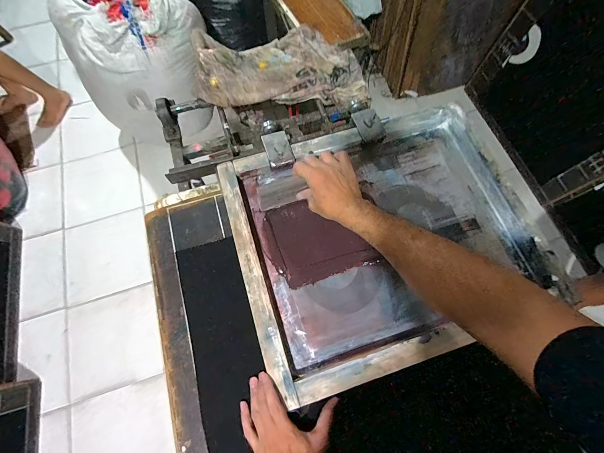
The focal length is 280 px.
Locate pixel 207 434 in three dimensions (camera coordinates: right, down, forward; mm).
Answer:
(-153, 338, 452)

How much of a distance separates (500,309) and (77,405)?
5.050 feet

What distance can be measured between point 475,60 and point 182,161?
1.594m

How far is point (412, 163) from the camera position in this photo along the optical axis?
61.5 centimetres

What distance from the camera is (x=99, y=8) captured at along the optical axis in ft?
3.241

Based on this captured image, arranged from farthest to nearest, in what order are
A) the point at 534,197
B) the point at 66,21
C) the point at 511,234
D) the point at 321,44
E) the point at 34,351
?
the point at 534,197
the point at 34,351
the point at 66,21
the point at 321,44
the point at 511,234

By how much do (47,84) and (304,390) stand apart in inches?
84.51

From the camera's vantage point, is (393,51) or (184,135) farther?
(393,51)

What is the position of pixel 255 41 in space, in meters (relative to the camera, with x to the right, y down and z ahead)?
(-0.226, -0.894, 1.348)

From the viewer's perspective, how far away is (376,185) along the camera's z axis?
1.988ft

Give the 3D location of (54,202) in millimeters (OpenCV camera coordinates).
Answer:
(-1325, -130, 1488)

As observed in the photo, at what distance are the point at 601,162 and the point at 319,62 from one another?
1228 millimetres

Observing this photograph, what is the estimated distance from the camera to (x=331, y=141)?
1.935 ft

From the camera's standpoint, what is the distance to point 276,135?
59.3 cm

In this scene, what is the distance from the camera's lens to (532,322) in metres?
0.255

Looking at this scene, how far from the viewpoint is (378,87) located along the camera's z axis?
5.495 feet

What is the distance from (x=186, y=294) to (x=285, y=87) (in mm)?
500

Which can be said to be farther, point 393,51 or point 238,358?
point 393,51

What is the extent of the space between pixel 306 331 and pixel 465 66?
5.502 ft

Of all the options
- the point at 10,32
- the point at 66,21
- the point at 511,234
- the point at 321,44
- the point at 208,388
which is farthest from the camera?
the point at 10,32

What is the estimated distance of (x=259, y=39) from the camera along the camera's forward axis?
53.21 inches

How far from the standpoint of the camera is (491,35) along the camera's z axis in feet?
4.411

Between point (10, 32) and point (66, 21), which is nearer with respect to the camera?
point (66, 21)
